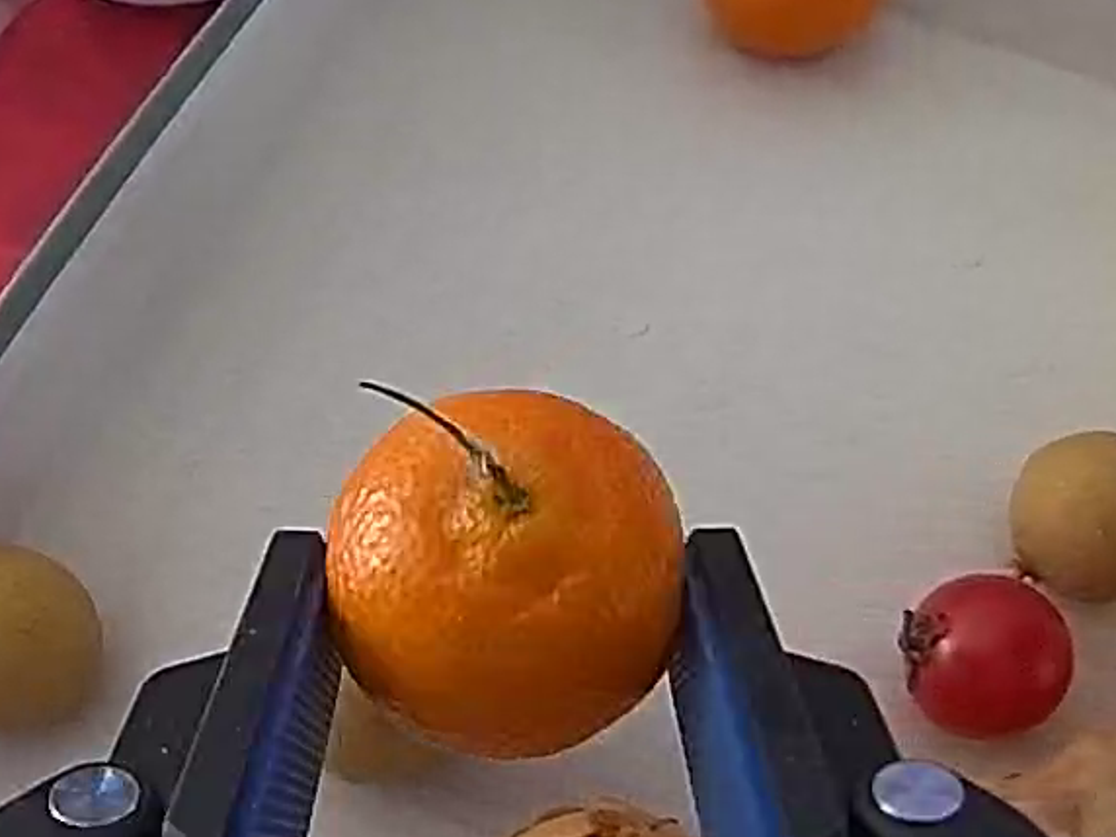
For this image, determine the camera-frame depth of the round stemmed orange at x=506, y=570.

Depth: 10.0 cm.

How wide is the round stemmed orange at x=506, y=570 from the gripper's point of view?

It's about 3.2 cm across.

